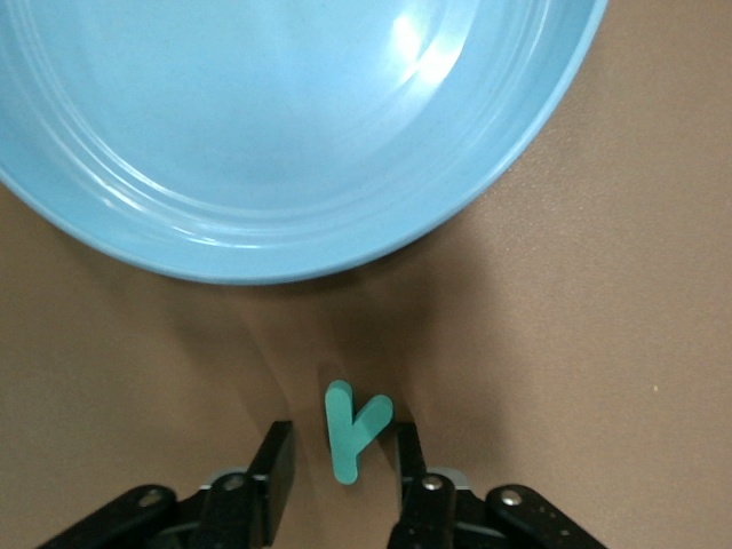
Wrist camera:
Prompt: What distance separates the spot at 483,357 from the camera?
Options: 0.9 in | 5.8 in | 1.7 in | 3.1 in
Response: 5.8 in

Prompt: Has the spot at 407,209 got more than 4 in of space between it and the camera?
Options: No | Yes
Response: Yes

Prompt: For the spot at 355,246 and the spot at 327,327, whose distance to the camera is larger?
Options: the spot at 327,327 | the spot at 355,246
Response: the spot at 327,327

Prompt: What's the distance from my viewpoint to the spot at 429,414?
Options: 10.7 in | 19.2 in | 34.3 in | 6.0 in
Response: 6.0 in

